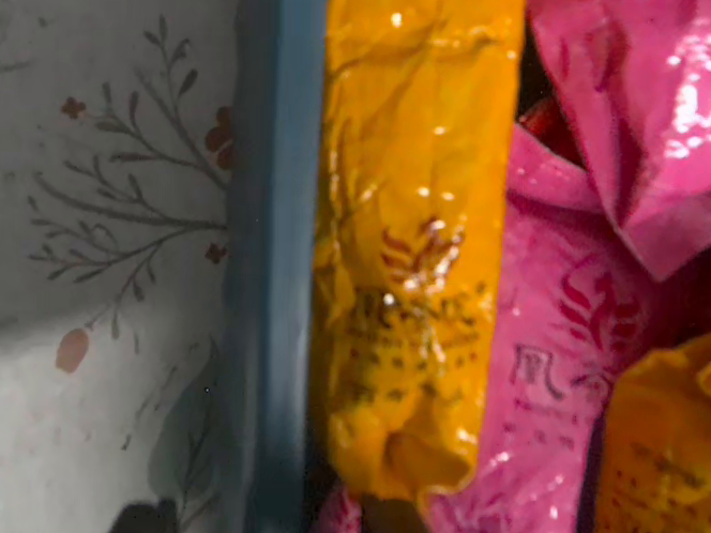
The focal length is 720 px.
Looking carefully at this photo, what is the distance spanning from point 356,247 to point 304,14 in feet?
0.09

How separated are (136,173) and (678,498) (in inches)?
4.04

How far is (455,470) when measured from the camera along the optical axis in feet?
0.31

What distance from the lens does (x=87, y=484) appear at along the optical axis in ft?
0.48

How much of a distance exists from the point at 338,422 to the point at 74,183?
0.07 meters

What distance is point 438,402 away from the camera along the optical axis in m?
0.09

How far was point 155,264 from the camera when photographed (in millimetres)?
139

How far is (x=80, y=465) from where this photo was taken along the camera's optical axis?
0.472 feet

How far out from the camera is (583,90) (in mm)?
110

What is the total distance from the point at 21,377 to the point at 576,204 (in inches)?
4.17

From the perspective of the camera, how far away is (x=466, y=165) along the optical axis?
0.282 feet

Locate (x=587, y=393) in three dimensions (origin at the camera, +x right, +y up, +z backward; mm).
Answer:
(40, -20, -143)

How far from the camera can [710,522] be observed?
0.12 meters

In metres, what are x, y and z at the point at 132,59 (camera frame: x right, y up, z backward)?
(-0.042, 0.036, -0.126)

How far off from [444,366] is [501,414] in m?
0.05

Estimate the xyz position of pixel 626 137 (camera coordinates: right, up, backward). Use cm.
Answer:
(3.9, 1.9, -11.2)

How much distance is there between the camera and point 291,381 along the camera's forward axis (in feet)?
0.26
